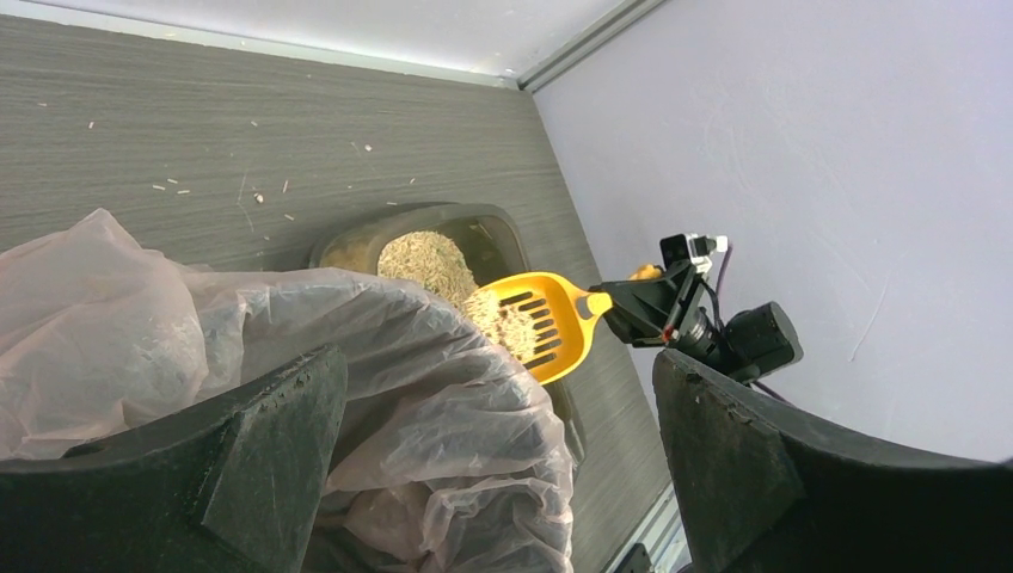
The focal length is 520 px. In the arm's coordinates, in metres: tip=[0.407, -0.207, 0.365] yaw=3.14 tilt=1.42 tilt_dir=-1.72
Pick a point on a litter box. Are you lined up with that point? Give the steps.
Litter box: at (388, 221)
Where the gripper would land if it went straight down: (165, 474)
Gap right in the picture ≈ 0.091 m
Gap up in the picture ≈ 0.209 m
Picture right, in the arm's axes = (cos(yaw), sin(yaw)) = (cos(3.14), sin(3.14)) = (-1.000, 0.002)
Picture up, in the arm's axes = (-sin(yaw), cos(yaw)) = (-0.002, -1.000)
Move = gap right × picture right + gap up × picture up = 0.091 × (-1.000, 0.002) + 0.209 × (-0.002, -1.000) = (-0.091, -0.209) m
New position = tip + move = (0.407, -0.207) + (-0.091, -0.209) = (0.316, -0.416) m
Distance to move = √((-0.091)² + (-0.209)²) = 0.228 m
Lined up (within 0.02 m)? 0.228 ≥ 0.02, so no
